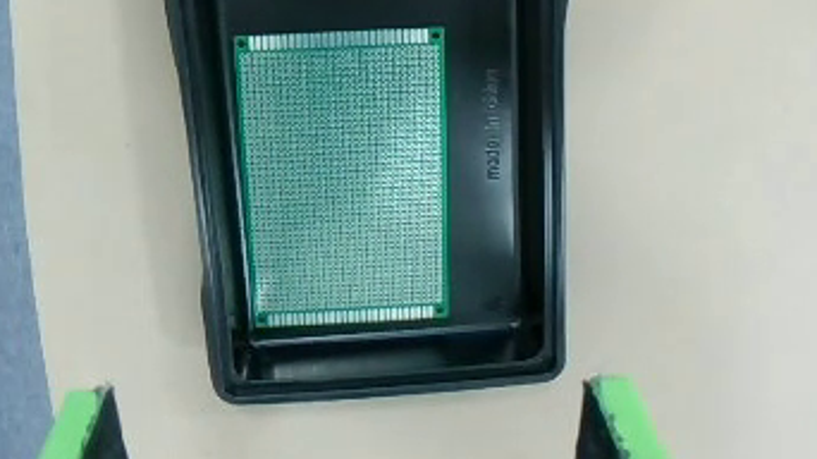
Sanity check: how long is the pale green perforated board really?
about 4.6in

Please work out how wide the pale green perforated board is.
about 3.1in

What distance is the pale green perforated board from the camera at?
about 12.8in

